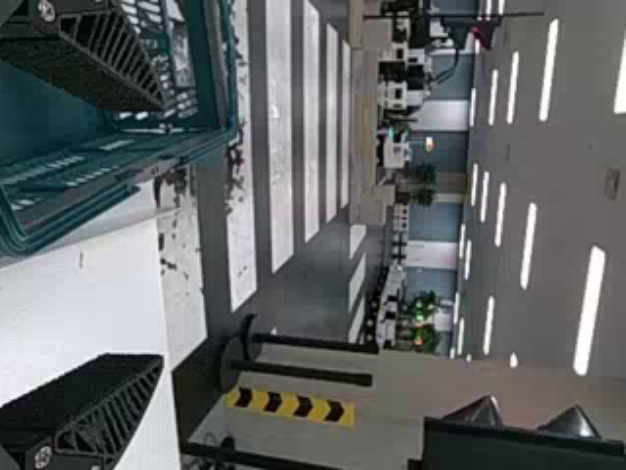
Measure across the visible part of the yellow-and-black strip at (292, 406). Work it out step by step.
True size: about 78.0 cm
Edges: (228, 397), (353, 415)
Size in pixels = sqrt((353 - 228)^2 + (415 - 397)^2) = 126 px
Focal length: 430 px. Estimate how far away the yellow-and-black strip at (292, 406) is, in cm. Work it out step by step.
Depth = focal length * true size / size in pixels = 430 * 78.0 / 126 = 266.2 cm
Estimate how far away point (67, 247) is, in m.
0.444
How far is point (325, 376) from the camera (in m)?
2.418
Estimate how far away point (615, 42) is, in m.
3.705
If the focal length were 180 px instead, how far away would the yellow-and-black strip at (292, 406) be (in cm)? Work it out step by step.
Depth = focal length * true size / size in pixels = 180 * 78.0 / 126 = 111.4 cm
